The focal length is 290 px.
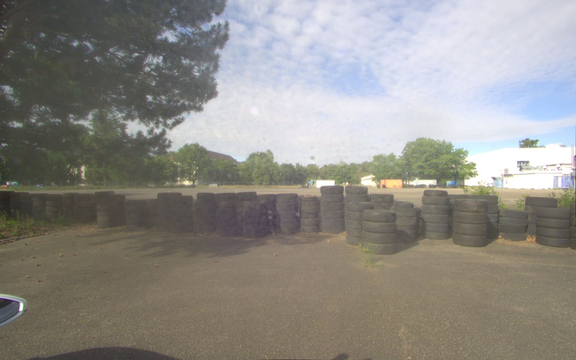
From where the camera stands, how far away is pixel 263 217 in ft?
26.1

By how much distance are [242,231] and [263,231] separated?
695 mm

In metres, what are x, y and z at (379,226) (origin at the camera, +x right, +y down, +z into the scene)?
(1.77, 0.77, 5.76)

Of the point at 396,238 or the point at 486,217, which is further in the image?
the point at 486,217

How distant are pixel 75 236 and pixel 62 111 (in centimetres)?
375

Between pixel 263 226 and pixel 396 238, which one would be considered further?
pixel 263 226

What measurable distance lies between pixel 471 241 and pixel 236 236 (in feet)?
18.6

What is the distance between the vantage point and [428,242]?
720 centimetres

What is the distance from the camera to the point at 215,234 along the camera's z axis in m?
8.46

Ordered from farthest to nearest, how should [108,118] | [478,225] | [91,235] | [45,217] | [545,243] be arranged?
[108,118] > [45,217] > [91,235] > [545,243] > [478,225]

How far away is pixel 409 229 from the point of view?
22.6 ft

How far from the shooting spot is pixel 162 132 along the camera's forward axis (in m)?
13.5

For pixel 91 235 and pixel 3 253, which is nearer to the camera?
pixel 3 253

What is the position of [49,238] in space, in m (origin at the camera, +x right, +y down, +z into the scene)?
(-6.26, 1.34, 7.73)

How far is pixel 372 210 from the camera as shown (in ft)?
20.5

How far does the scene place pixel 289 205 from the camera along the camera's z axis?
27.2ft

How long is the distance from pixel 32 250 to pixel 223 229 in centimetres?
415

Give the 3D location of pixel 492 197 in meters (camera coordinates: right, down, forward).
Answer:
(5.26, 0.30, 7.60)

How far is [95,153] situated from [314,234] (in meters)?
10.3

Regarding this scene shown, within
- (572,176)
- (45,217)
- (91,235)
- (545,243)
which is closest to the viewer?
(545,243)

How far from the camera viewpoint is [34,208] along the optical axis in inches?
490

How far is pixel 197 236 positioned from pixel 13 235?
4855 millimetres

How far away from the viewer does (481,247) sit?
21.7 ft
